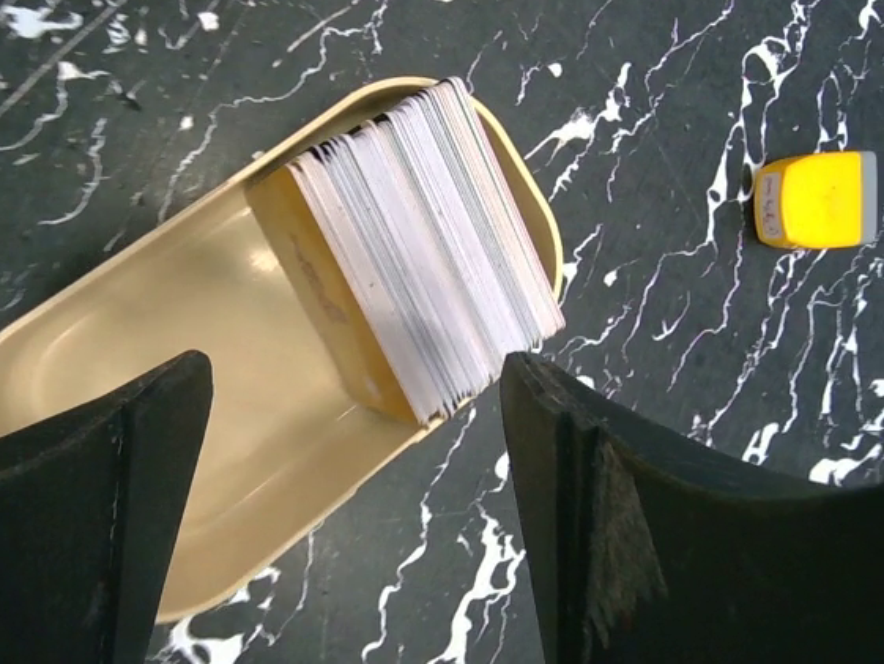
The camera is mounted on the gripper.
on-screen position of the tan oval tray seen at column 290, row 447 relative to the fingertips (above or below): Below.
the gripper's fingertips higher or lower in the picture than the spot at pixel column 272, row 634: Higher.
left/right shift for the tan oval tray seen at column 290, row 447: Left: 2.7 centimeters.
